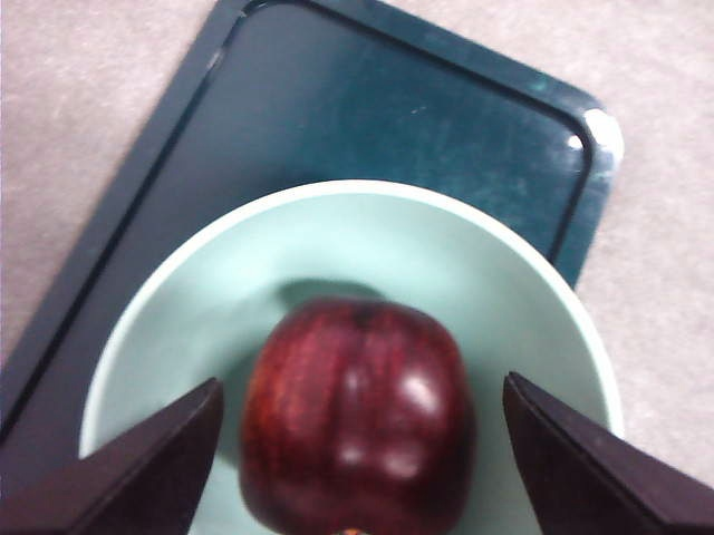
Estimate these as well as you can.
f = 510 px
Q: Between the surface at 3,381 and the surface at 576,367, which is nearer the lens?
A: Pretty sure it's the surface at 576,367.
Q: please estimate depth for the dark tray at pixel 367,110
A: Somewhere near 19.6 centimeters.
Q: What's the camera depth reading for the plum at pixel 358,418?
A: Around 12.1 centimeters.
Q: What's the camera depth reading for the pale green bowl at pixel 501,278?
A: 14.2 centimeters or so.
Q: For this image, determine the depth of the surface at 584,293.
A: I'd say 18.8 centimeters.
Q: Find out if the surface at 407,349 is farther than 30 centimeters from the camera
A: No.
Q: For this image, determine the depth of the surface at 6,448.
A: Estimated at 16.5 centimeters.
